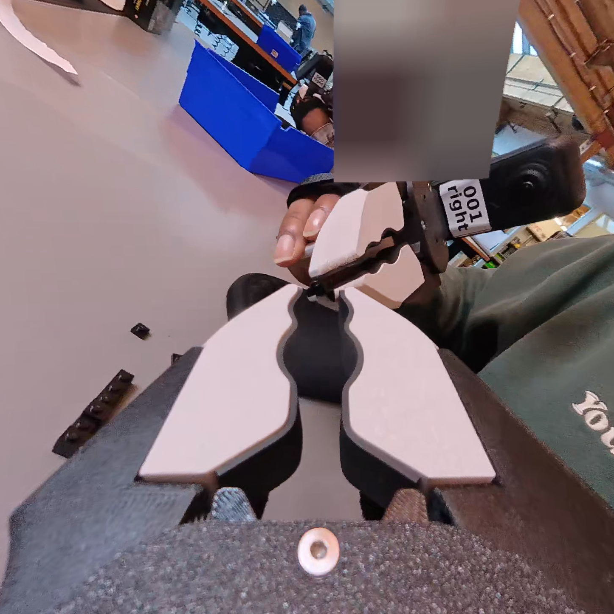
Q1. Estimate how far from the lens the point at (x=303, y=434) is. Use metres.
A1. ~0.245m

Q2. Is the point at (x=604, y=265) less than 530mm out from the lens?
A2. Yes

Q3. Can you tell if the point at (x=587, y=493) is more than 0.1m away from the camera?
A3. No

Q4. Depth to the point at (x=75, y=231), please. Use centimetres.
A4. ~25.0cm

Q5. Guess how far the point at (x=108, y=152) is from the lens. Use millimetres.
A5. ~352mm

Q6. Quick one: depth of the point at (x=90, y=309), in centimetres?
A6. ~21.3cm

